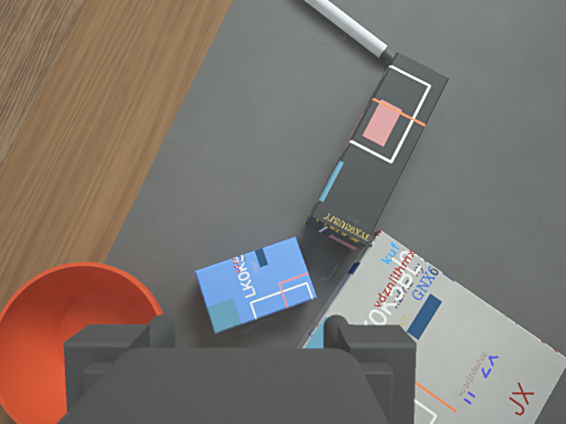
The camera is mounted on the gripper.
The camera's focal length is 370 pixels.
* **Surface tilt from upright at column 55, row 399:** 27 degrees
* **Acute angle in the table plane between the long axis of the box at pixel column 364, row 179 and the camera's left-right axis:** 62 degrees
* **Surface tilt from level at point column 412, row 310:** 0 degrees
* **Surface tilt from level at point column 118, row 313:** 0 degrees
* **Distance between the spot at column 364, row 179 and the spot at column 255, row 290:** 3.1 inches
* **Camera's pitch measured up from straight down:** 10 degrees
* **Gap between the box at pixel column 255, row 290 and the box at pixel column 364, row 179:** 0.5 inches
